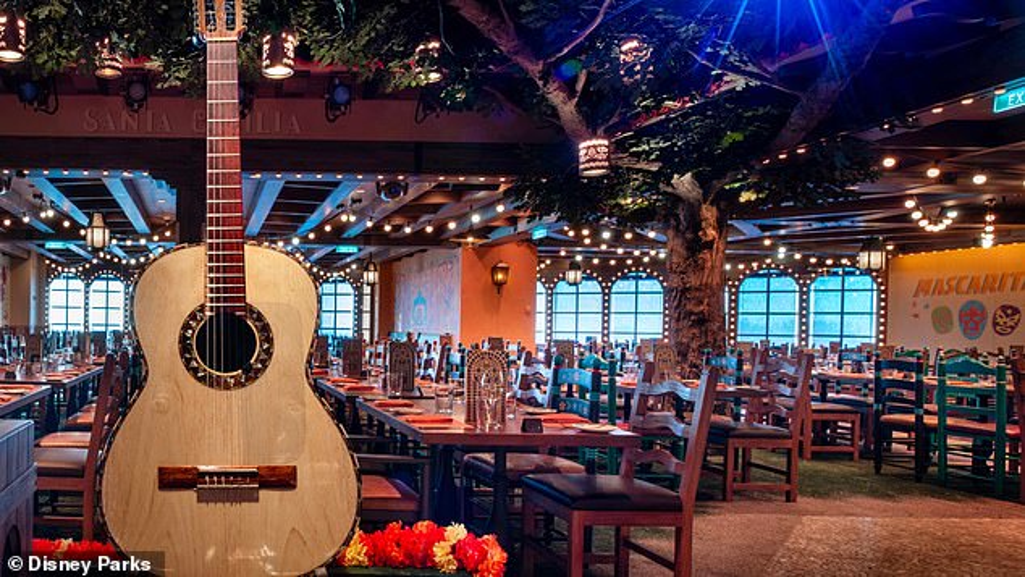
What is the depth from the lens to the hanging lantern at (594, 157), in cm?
656.2
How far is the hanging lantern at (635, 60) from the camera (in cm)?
575.8
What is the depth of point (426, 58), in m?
6.039
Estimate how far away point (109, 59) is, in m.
5.301
